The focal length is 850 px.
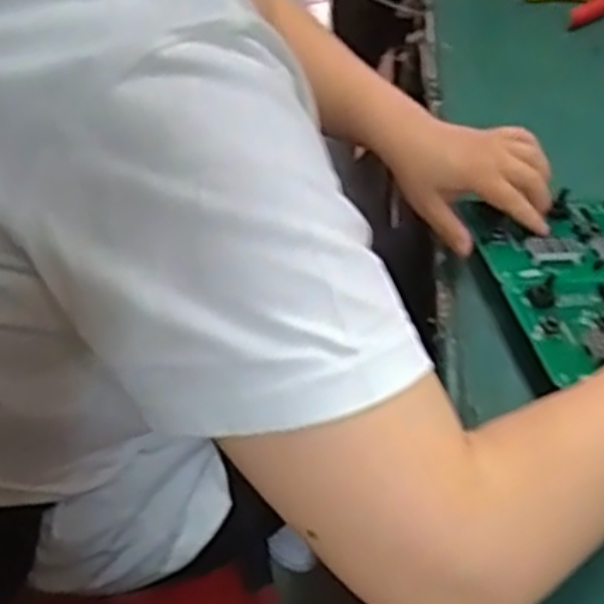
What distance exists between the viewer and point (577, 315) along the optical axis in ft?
2.02

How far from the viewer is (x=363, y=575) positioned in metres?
0.39

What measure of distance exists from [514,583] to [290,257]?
0.17 m

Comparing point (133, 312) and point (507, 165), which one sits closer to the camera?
point (133, 312)

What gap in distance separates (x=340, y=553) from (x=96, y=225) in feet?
0.59

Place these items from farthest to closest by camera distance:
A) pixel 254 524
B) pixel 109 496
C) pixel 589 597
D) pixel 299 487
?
pixel 254 524
pixel 109 496
pixel 589 597
pixel 299 487

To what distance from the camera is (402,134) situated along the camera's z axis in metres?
0.67

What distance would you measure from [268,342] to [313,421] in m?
0.04

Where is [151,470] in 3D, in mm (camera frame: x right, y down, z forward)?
(-105, 118, 602)

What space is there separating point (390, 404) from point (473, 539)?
0.07m

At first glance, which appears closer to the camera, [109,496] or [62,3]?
[62,3]

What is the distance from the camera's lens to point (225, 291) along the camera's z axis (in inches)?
14.18

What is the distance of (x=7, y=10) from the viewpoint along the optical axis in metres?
0.35

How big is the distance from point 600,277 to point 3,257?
0.45 metres

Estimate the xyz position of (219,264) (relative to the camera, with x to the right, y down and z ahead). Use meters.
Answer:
(-0.035, -0.016, 0.359)

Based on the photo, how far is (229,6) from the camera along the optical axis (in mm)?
361

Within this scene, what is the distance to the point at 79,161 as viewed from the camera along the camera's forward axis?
0.35m

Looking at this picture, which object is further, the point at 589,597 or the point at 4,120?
the point at 589,597

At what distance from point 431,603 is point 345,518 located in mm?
54

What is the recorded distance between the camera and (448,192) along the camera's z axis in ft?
2.19

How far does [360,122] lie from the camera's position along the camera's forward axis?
67.1 centimetres

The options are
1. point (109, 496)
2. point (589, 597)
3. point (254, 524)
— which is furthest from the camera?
point (254, 524)

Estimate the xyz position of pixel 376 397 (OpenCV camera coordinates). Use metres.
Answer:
(0.032, 0.041, 0.368)
